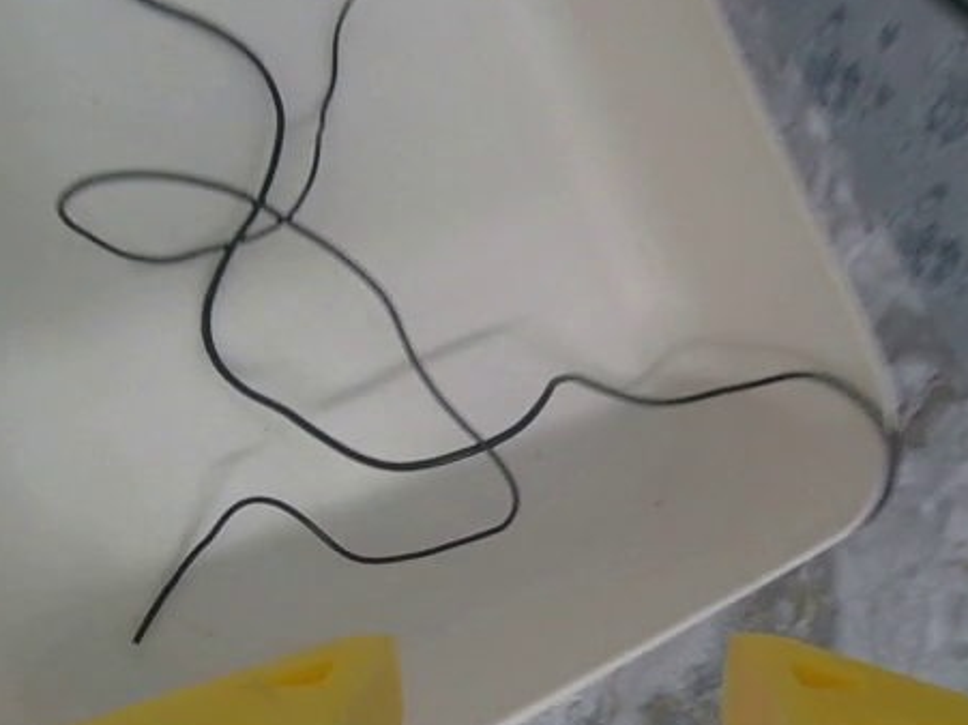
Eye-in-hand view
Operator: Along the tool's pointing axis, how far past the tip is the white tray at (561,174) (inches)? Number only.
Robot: 10.4
